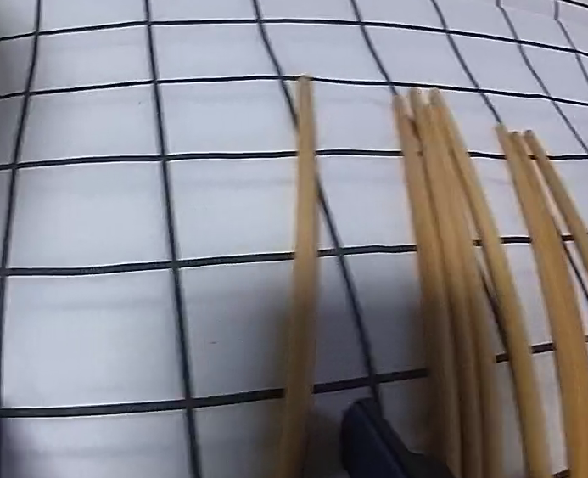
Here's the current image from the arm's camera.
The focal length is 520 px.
Tell me if the spot at pixel (294, 183) is beyond 0.1 m from the camera. Answer yes or no.

yes

How much more distant from the viewpoint is the spot at pixel (551, 160) than the spot at pixel (334, 181)? Reply in plain English.

From the viewpoint, the spot at pixel (551, 160) is farther than the spot at pixel (334, 181) by approximately 0.037 m.

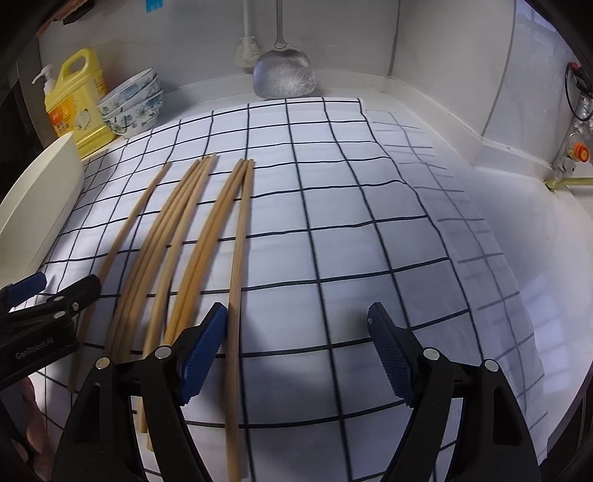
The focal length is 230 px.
Tell me if the spot at pixel (239, 270) is beyond 0.07 m from the camera. Answer yes or no.

yes

How much more distant from the viewpoint is the spot at pixel (248, 159) than the spot at pixel (441, 368)? Reply in plain English.

From the viewpoint, the spot at pixel (248, 159) is farther than the spot at pixel (441, 368) by approximately 0.141 m.

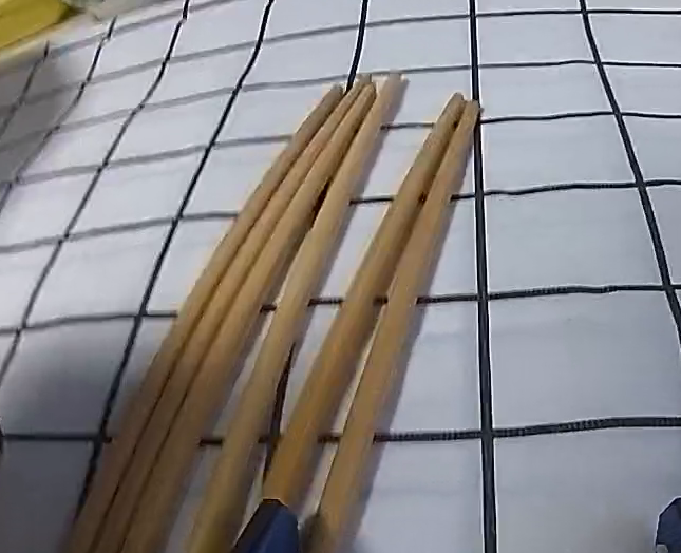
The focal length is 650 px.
Tell me if the spot at pixel (79, 470) is beyond 0.3 m from the camera. Answer yes or no.

no

How much more distant from the viewpoint is the spot at pixel (410, 63) than the spot at pixel (97, 375)? Reply in plain English.

From the viewpoint, the spot at pixel (410, 63) is farther than the spot at pixel (97, 375) by approximately 0.078 m.

